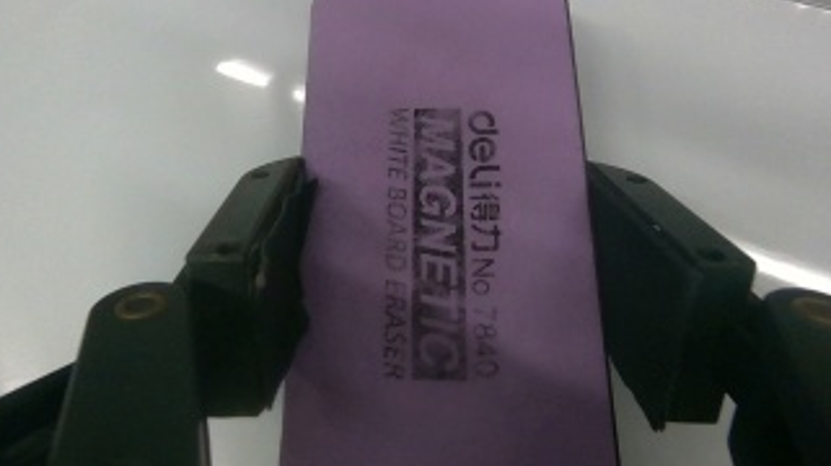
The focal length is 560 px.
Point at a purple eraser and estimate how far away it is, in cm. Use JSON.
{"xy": [449, 389], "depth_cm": 7.7}
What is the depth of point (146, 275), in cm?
12.8
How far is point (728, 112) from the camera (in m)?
0.126
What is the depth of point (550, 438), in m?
0.074
